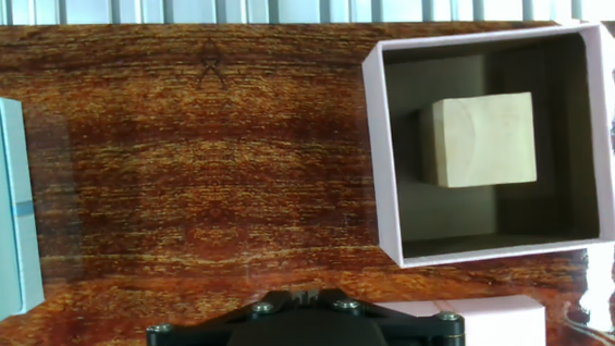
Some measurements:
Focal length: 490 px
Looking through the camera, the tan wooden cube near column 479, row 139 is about 33 centimetres away.
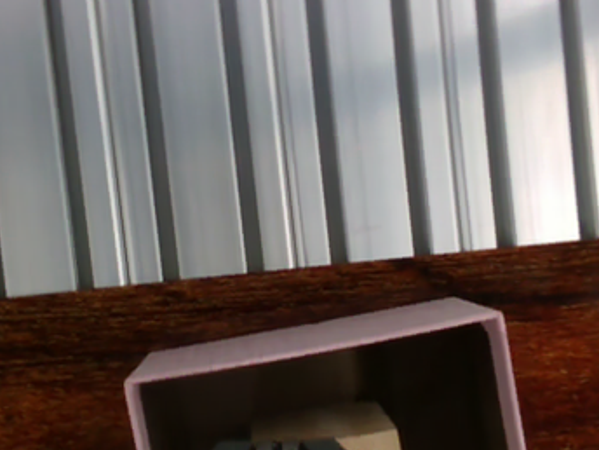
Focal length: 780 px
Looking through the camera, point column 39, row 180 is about 37 centimetres away.
